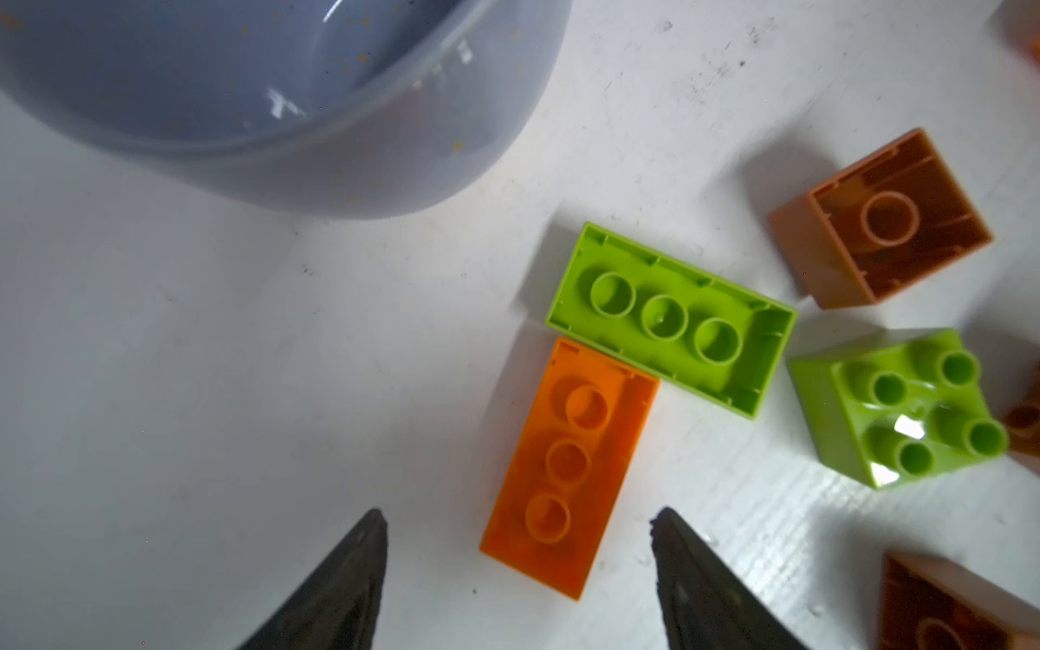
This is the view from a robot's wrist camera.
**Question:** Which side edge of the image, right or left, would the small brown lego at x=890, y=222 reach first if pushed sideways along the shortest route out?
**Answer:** right

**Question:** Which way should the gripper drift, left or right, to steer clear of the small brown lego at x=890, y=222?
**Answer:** left

